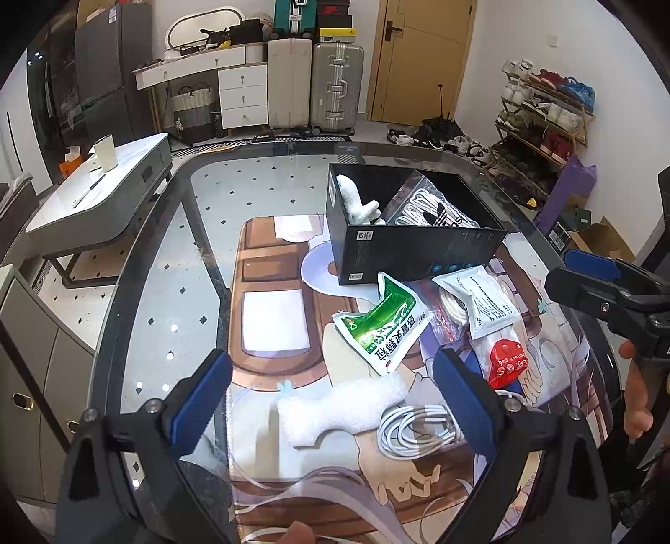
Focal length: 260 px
- the camera and the spot at pixel (x=446, y=265) less than 52 cm apart?
= Yes
- Of the two, the spot at pixel (x=240, y=81) and the spot at pixel (x=245, y=137), which is closest to the camera?
= spot at pixel (x=240, y=81)
- How much distance separates the camera from the spot at pixel (x=441, y=155), in centimetres? Number only.
= 56.5
- Which one is farther, camera-wise: the spot at pixel (x=236, y=97) or the spot at pixel (x=436, y=200)?
= spot at pixel (x=236, y=97)
- If you stretched a string from the spot at pixel (x=245, y=137) straight to the spot at pixel (x=236, y=97), how long would it be, in centimetres? Number only.
= 32.4
- So how far away from us is the spot at pixel (x=277, y=219) in this picture, in centimetres? Number only.
= 31.2
